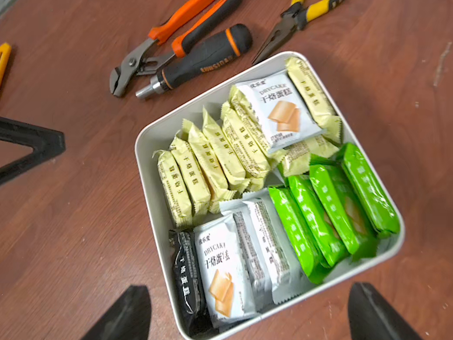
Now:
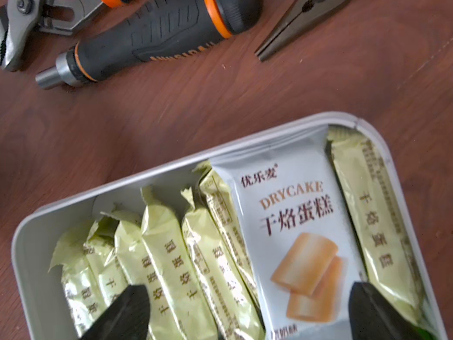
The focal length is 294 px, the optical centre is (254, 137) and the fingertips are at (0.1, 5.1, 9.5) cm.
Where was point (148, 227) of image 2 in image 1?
[206, 123]
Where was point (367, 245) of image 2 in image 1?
[308, 100]
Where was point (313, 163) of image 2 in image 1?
[281, 77]
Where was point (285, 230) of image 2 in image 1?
[272, 100]
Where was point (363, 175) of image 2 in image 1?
[301, 74]
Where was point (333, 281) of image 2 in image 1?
[296, 116]
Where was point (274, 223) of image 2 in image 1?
[267, 98]
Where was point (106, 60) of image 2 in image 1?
[179, 73]
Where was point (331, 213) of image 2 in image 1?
[291, 93]
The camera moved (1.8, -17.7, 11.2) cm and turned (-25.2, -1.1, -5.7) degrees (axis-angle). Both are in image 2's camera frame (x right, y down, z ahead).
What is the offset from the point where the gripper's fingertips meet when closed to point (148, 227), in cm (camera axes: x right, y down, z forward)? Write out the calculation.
In image 1: (206, 123)
Lens distortion: small
Without the rotation = (206, 123) rotated by (25.2, 1.1, 5.7) degrees = (215, -24)
Shift in y = -24 - 227 = -251 px
Pixels from centre = -24 - 137 = -161 px
Depth = (focal length * move down - pixels from centre * move ahead) / shift = (294 * (-17.7) - (-161) * 11.2) / (-251) = (-5203.8 - (-1803.2)) / (-251) = -3400.6 / (-251) = 13.5 cm
Right of the camera: about -4.8 cm
Down from the camera: about 3.8 cm
Offset = (right, down, depth) - fingertips = (-4.8, 3.8, 13.5) - (0.1, 5.1, 9.5) = (-4.9, -1.3, 4.0) cm
Would closing now pinch that exact spot? no
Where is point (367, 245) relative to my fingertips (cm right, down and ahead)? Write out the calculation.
In image 1: (308, 100)
Lens distortion: small
Without the rotation = (308, 100) rotated by (25.2, 1.1, 5.7) degrees = (335, -42)
Shift in y = -42 - 245 = -287 px
Pixels from centre = -42 - 137 = -179 px
Depth = (focal length * move down - pixels from centre * move ahead) / shift = (294 * (-17.7) - (-179) * 11.2) / (-287) = (-5203.8 - (-2004.8)) / (-287) = -3199 / (-287) = 11.1 cm
Right of the camera: about 4.3 cm
Down from the camera: about 3.8 cm
Offset = (right, down, depth) - fingertips = (4.3, 3.8, 11.1) - (0.1, 5.1, 9.5) = (4.2, -1.3, 1.6) cm
Would closing now pinch that exact spot? no
